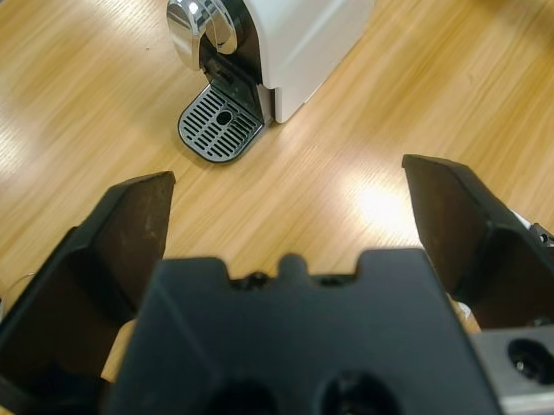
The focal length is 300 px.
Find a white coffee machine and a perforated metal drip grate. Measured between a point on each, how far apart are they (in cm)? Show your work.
White coffee machine: at (268, 10), depth ~ 18.9 cm
Perforated metal drip grate: at (216, 127), depth ~ 34.7 cm
Difference in the image plane ~ 8.0 cm
Depth difference = 34.7 - 18.9 = 15.8 cm
Distance = sqrt(difference in the image plane**2 + depth difference**2) = sqrt(8.0**2 + 15.8**2) = 17.7 cm
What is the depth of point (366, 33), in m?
0.403
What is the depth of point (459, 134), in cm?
38.1
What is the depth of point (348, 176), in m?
0.367
